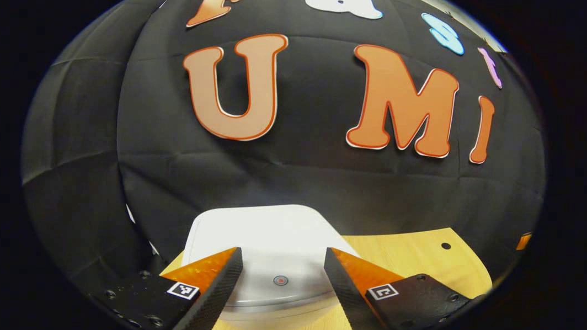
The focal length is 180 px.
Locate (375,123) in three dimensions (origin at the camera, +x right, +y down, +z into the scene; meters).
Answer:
(0.216, -0.123, 0.415)

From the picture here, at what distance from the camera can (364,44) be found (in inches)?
13.17

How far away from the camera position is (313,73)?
1.254 ft

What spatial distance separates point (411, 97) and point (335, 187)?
37.5 cm

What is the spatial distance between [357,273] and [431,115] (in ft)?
1.720

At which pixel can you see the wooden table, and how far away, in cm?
(416, 257), 46.8 cm

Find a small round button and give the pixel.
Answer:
[281,280]

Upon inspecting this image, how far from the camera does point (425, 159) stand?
44.7 cm

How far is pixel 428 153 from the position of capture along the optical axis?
17.06 inches

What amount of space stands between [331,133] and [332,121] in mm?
36

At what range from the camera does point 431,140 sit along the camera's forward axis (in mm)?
414

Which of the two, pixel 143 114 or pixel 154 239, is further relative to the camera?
pixel 154 239

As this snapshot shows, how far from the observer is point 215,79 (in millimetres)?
396

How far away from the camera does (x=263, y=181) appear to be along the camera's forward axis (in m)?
0.532

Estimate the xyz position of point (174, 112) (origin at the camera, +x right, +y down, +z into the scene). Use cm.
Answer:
(-37.1, -19.2, 44.2)

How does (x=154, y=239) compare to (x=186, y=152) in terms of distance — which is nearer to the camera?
(x=186, y=152)

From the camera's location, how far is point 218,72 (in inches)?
15.36

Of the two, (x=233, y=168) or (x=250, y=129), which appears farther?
(x=233, y=168)

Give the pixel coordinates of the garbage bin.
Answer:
(272, 309)

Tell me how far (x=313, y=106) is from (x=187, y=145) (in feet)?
1.329
